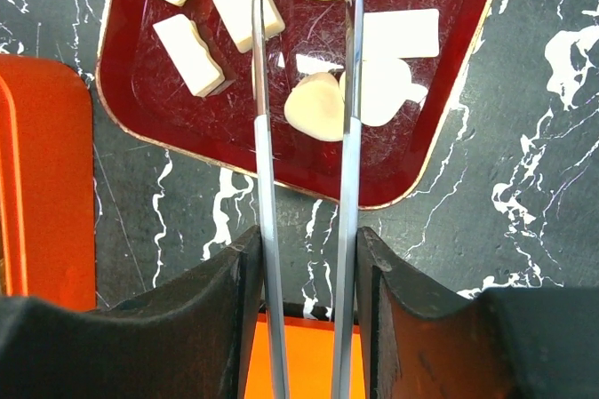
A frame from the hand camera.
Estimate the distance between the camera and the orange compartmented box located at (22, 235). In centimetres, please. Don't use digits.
seventeen centimetres
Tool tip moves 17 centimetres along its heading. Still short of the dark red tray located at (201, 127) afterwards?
no
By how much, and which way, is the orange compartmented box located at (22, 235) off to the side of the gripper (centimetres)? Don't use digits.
left: thirteen centimetres
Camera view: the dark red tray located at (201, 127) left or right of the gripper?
left
